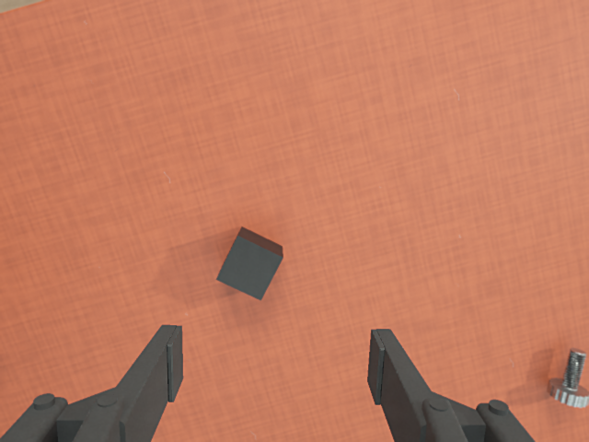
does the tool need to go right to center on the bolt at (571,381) yes
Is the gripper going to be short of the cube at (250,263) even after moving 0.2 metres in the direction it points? no
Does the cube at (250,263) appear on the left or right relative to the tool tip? left
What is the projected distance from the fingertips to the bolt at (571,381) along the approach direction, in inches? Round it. 4 inches
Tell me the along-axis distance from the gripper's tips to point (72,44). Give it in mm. 129 millimetres
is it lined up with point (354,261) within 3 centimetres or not no
